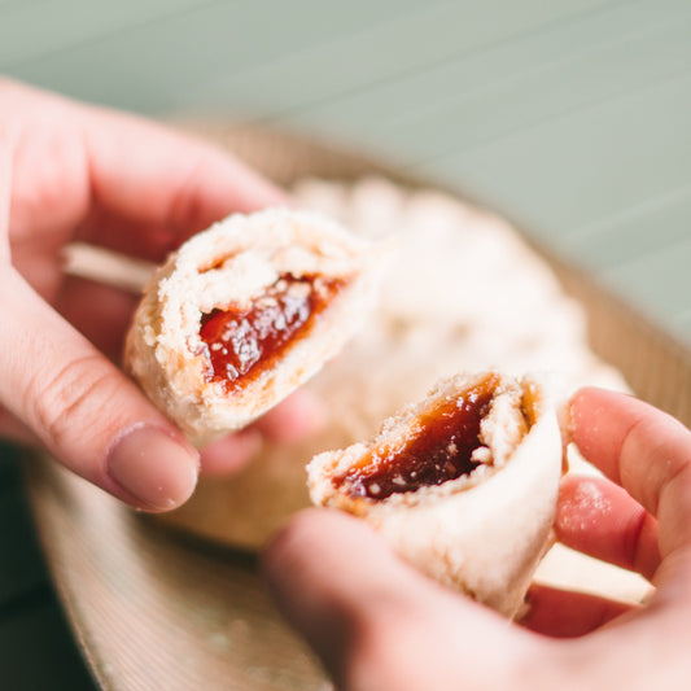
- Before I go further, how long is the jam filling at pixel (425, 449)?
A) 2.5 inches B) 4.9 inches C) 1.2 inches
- C) 1.2 inches
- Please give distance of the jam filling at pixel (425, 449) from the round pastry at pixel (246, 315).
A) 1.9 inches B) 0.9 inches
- A) 1.9 inches
